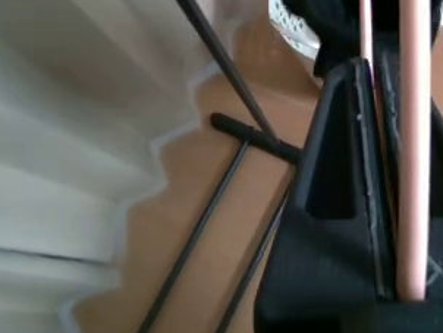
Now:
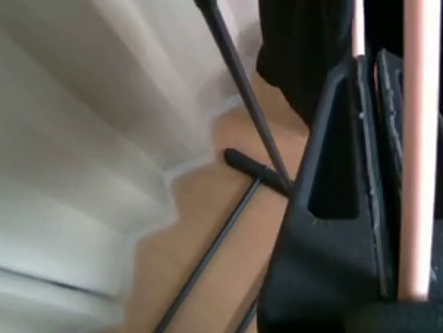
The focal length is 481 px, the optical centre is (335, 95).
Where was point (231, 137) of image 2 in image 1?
[216, 101]
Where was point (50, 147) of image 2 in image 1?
[27, 127]
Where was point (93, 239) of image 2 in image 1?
[86, 213]
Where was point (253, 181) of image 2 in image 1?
[241, 143]
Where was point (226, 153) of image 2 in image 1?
[212, 117]
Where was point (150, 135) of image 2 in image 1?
[132, 107]
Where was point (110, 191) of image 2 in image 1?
[97, 165]
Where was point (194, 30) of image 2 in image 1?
out of view
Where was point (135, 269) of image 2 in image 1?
[133, 238]
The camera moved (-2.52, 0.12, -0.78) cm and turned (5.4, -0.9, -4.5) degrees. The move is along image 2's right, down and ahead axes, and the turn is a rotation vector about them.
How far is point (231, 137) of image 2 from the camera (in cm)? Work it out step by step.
In image 1: (216, 101)
Lens distortion: small
Without the rotation = (216, 101) rotated by (-5.4, 0.9, 4.5) degrees = (222, 137)
Parallax in x = 222 - 231 = -9 px, too small to triangulate
Estimated depth: about 133.5 cm
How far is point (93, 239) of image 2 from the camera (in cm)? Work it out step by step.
In image 1: (86, 213)
Lens distortion: small
Without the rotation = (86, 213) rotated by (-5.4, 0.9, 4.5) degrees = (79, 241)
Parallax in x = 79 - 93 = -14 px
Pixels from centre = 79 - 335 = -256 px
Depth = (focal length * move right - pixels from centre * move ahead) / parallax = (481 * (-2.52) - (-256) * (-0.78)) / (-14) = (-1212.12 - 199.68) / (-14) = -1411.8 / (-14) = 100.8 cm
